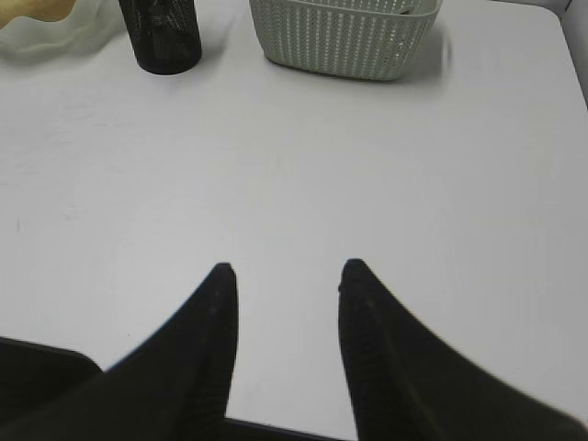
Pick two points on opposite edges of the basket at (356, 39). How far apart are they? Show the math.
Real span ≈ 17.4 cm
Edges: (259, 40), (423, 40)
Span in pixels = 423 - 259 = 164 px
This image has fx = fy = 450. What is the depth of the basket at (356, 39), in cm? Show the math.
Depth = focal length * real span / span in pixels = 450 * 17.4 / 164 = 47.7 cm
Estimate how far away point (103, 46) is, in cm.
52.7
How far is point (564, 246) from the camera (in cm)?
38.2
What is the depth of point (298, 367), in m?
0.320
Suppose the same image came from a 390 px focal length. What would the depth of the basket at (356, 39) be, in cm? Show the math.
Depth = focal length * real span / span in pixels = 390 * 17.4 / 164 = 41.4 cm
